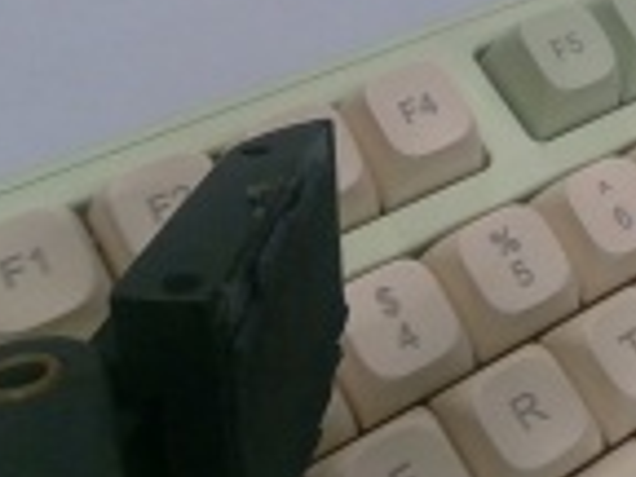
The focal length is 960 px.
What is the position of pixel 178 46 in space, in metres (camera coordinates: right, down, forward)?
(-0.026, -0.038, 0.196)

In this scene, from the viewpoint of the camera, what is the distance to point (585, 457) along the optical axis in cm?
12.6

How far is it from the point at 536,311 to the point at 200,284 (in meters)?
0.070

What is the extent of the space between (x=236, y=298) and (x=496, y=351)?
0.216 ft

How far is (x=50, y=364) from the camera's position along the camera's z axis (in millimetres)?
77

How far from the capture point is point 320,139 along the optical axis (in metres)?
0.095

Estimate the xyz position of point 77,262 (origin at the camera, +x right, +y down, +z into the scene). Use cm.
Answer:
(-2.9, 0.3, 12.7)

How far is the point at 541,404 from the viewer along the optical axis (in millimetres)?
125

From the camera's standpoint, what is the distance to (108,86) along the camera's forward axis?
0.191 m

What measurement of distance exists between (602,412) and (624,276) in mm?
22

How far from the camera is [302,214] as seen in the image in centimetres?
8.7

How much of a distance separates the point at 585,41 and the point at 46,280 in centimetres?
8.7

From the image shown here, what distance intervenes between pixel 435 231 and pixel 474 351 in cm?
1.9

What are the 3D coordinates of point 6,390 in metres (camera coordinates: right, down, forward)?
(-0.022, 0.011, 0.076)

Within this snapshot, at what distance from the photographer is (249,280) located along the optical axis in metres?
0.076

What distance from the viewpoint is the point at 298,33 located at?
199 millimetres

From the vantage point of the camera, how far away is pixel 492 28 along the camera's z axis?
0.158m
